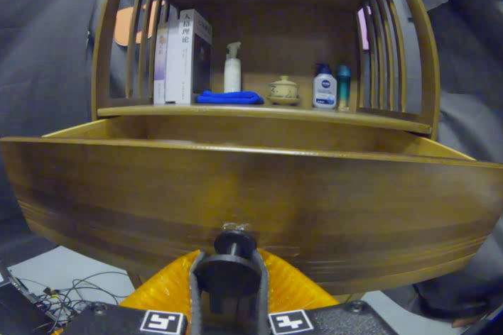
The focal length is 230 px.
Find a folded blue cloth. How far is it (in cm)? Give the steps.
Pixel: (229, 97)
Opposite edges: (195, 98), (263, 98)
Apparent span = 263 - 195 = 68 px
True span ≈ 15.0 cm
Depth = focal length × true span / apparent span = 230 × 15.0 / 68 = 50.7 cm
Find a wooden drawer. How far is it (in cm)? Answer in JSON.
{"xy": [261, 199], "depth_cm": 12.9}
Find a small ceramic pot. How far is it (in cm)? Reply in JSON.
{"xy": [283, 90], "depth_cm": 52.1}
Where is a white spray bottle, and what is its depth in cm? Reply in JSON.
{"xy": [233, 68], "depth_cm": 55.3}
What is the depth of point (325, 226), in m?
0.13
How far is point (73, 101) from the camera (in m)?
0.94
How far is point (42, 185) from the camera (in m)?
0.15
